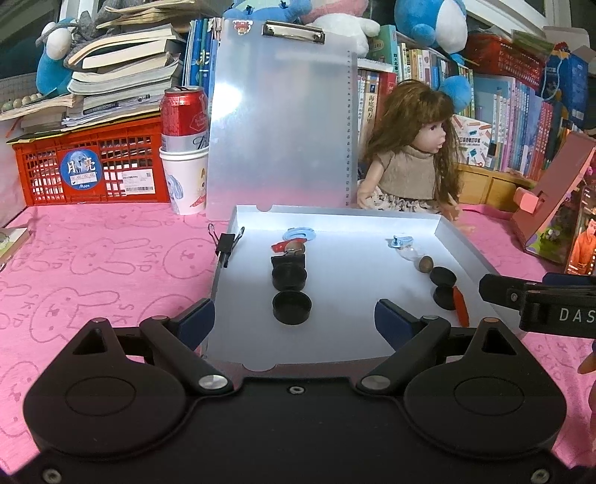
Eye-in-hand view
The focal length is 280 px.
### If the robot was trying to centre the shallow white plastic tray near (453, 238), did its aim overshoot to the left?
yes

### After mirroring the image left-to-right, is the shallow white plastic tray near (453, 238) on the left or right side?
left

